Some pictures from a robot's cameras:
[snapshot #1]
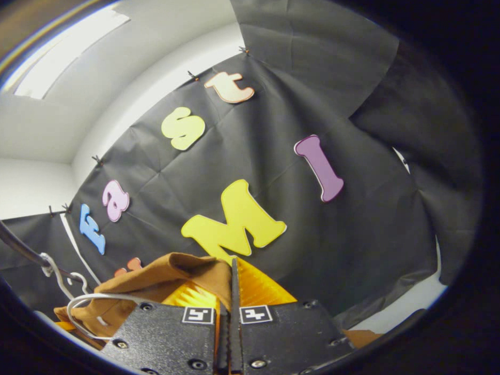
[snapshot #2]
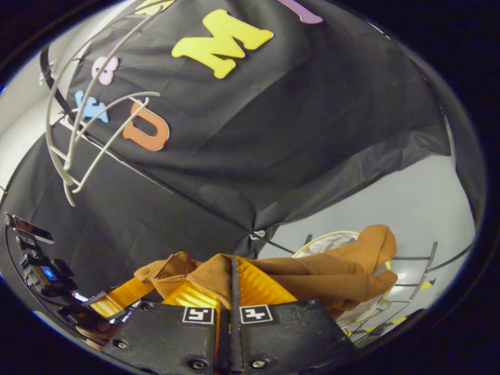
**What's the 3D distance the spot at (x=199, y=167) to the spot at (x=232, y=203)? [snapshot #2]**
Best guess: 345 millimetres.

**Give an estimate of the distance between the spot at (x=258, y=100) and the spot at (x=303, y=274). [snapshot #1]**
The distance is about 923 millimetres.

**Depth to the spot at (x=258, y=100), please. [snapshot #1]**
Roughly 744 millimetres from the viewpoint.

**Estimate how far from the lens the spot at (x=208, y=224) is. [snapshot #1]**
Approximately 639 millimetres.

